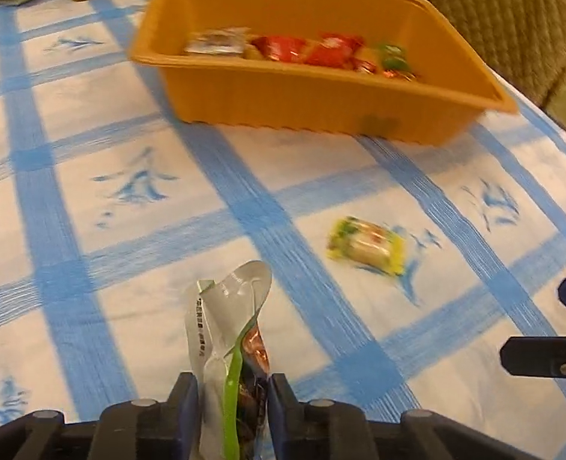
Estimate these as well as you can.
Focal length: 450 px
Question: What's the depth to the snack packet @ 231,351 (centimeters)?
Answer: 13.9 centimeters

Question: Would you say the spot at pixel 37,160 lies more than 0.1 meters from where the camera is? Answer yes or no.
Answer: yes

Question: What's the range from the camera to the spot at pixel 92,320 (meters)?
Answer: 0.201 meters

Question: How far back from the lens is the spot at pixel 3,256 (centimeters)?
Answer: 21.5 centimeters

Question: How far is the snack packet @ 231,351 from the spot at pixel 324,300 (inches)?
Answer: 3.9 inches

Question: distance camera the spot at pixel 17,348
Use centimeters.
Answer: 18.3 centimeters

